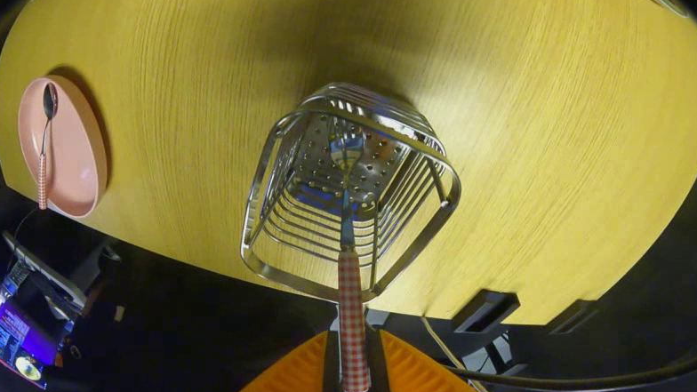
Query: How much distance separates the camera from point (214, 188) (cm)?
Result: 24.3
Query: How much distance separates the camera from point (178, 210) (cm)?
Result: 26.5
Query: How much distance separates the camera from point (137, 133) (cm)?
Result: 21.8
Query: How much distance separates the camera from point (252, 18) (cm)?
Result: 15.5
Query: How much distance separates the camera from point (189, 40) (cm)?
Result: 16.6
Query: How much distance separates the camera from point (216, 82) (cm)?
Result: 18.6
